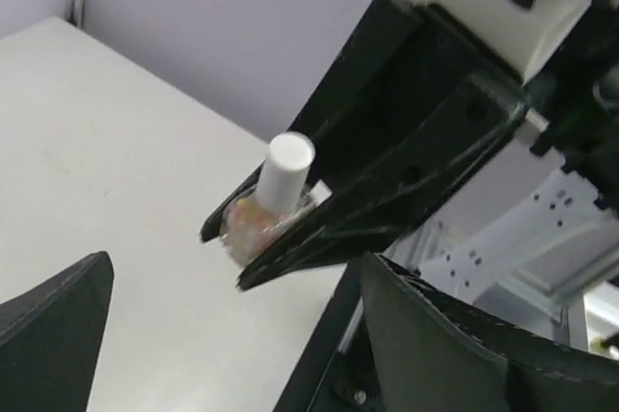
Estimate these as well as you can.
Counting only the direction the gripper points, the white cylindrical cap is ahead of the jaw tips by 0.046m.
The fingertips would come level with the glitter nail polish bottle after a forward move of 0.042m.
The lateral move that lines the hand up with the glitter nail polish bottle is 0.008m right.
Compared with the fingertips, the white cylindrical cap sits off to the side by 0.019m right.
